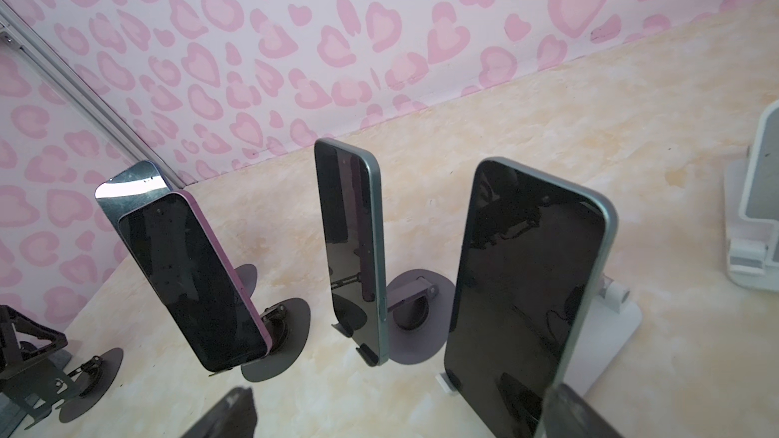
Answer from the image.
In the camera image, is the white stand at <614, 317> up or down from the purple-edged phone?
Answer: down
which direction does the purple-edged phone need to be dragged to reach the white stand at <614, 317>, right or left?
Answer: right
